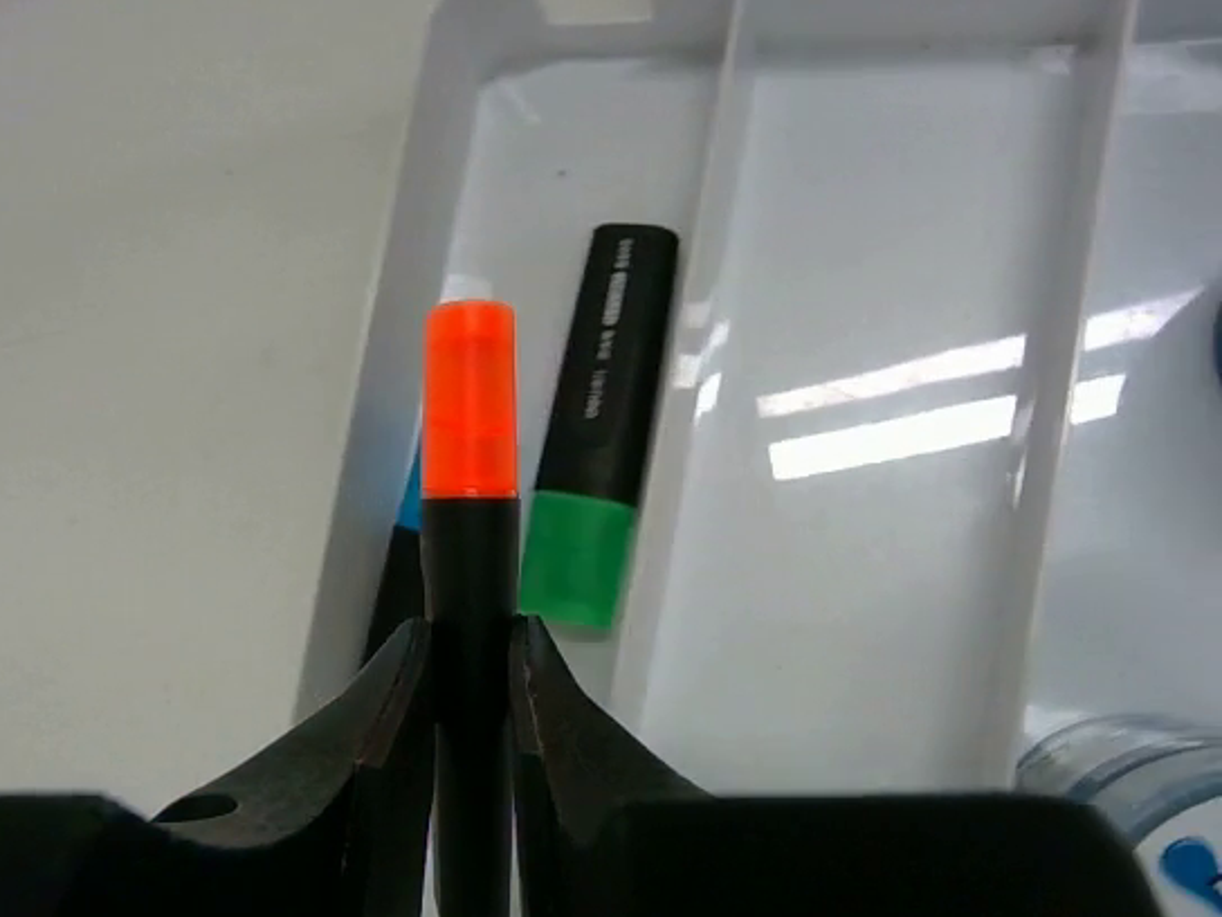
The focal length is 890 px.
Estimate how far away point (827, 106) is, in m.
0.226
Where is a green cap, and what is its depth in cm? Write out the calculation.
Location: (580, 538)
Edges: (565, 621), (585, 497)
Span in pixels = √((585 - 565)² + (621 - 497)²) = 126 px
True span ≈ 3.1 cm
Depth = focal length × true span / span in pixels = 890 × 3.1 / 126 = 21.9 cm
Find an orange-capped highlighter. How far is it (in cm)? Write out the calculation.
Location: (470, 403)
Edges: (470, 302), (470, 495)
Span in pixels = 495 - 302 = 193 px
True span ≈ 3.2 cm
Depth = focal length × true span / span in pixels = 890 × 3.2 / 193 = 14.8 cm
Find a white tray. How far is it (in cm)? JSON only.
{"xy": [870, 151], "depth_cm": 22.3}
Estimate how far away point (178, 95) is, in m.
0.308
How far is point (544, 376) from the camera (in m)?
0.246
